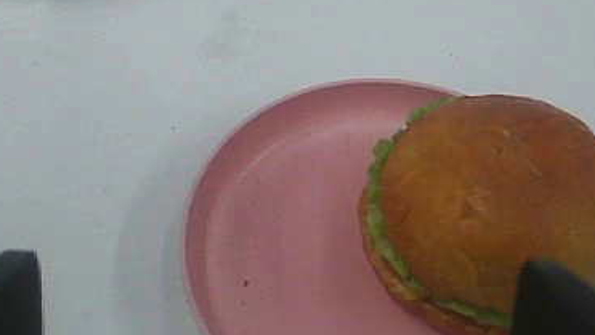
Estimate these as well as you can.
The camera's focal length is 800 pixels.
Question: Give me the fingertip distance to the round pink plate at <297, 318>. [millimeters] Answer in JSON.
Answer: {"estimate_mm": 258}

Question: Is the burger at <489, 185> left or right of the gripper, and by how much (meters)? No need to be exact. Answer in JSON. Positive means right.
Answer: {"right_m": 0.08}

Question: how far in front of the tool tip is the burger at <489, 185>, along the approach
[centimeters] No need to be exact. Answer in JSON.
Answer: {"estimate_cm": 18}

